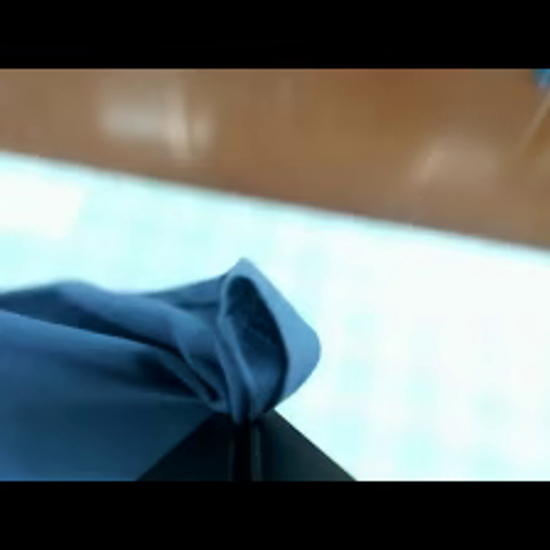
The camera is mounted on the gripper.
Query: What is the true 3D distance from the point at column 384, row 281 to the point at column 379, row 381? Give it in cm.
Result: 14.7
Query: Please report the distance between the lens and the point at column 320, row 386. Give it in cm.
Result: 67.4
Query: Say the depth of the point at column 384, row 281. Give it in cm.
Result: 75.3
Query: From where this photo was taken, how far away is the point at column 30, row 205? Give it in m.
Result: 0.803
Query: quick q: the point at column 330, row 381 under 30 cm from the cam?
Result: No
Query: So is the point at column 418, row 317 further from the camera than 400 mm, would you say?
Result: Yes
